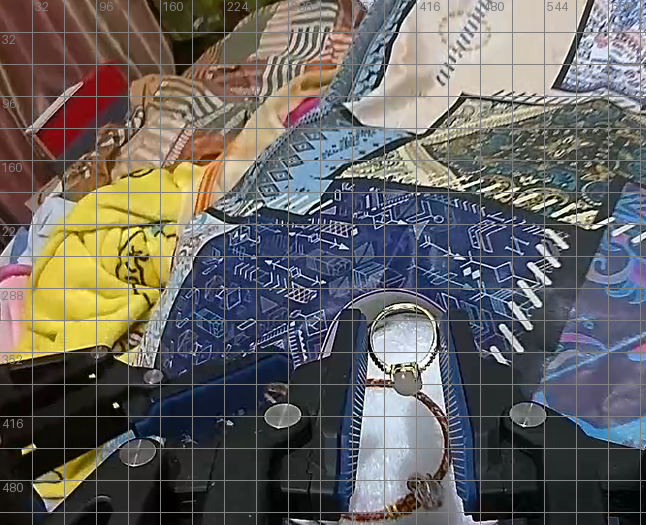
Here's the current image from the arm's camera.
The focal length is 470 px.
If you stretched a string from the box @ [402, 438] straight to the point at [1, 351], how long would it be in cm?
59.4
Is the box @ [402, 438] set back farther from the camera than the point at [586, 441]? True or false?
True.
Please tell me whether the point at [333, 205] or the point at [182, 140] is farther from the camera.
point at [182, 140]
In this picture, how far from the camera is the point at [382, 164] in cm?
30.1
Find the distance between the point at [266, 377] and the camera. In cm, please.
15.9
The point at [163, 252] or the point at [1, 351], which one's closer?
point at [163, 252]
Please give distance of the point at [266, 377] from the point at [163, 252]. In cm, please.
32.0
